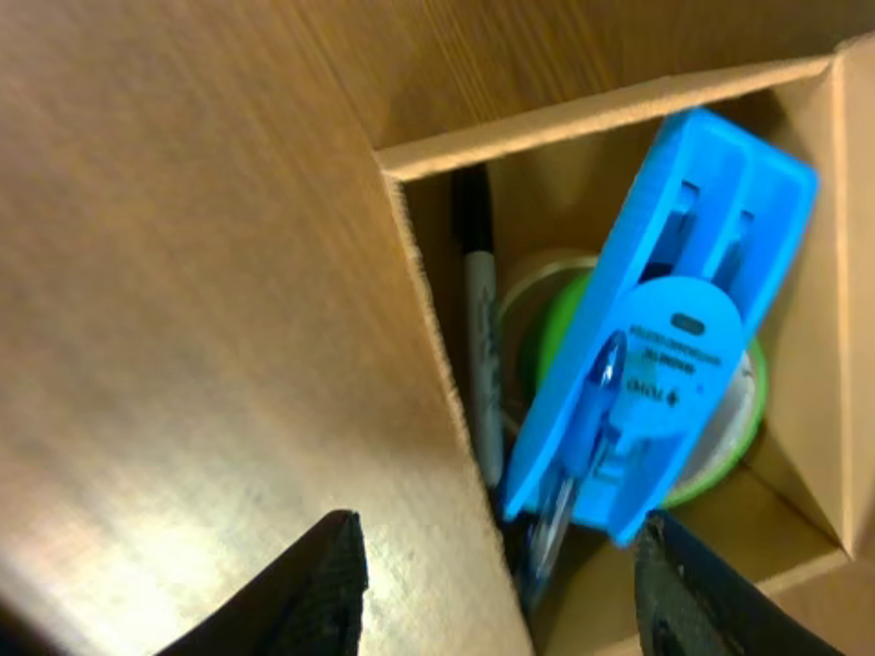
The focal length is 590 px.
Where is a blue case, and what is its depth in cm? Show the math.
Location: (715, 215)
Edges: (572, 517), (753, 136)
Size in the image = √((753 - 572)² + (517 - 136)²) = 422 px
Physical size ≈ 14.1 cm
Depth = focal length × physical size / size in the image = 590 × 14.1 / 422 = 19.7 cm
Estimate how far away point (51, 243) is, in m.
0.228
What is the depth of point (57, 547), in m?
0.266
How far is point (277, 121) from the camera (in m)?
0.232
